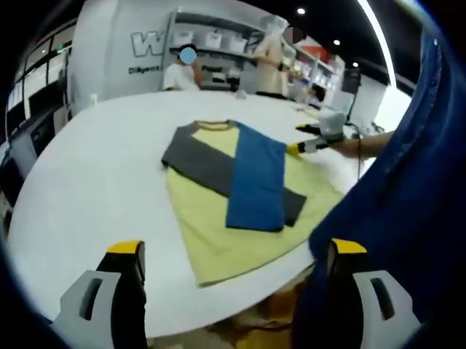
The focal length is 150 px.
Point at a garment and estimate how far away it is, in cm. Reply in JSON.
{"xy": [233, 196], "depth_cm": 25.7}
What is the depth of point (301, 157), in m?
0.43
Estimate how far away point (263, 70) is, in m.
1.29
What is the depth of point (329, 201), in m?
0.30
